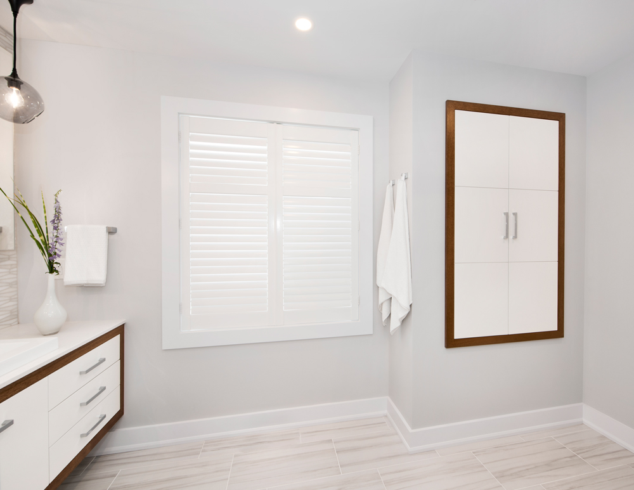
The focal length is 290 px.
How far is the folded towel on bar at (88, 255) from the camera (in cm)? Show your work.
Opposite edges: (85, 225), (85, 285)
Actual span: about 35.5 cm
Apparent span = 285 - 225 = 60 px
Depth = focal length * actual span / apparent span = 290 * 35.5 / 60 = 171.6 cm
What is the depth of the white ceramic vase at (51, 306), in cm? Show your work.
Opposite edges: (54, 274), (37, 327)
Actual span: about 28.2 cm
Apparent span = sqrt((54 - 37)^2 + (327 - 274)^2) = 56 px
Depth = focal length * actual span / apparent span = 290 * 28.2 / 56 = 146.0 cm
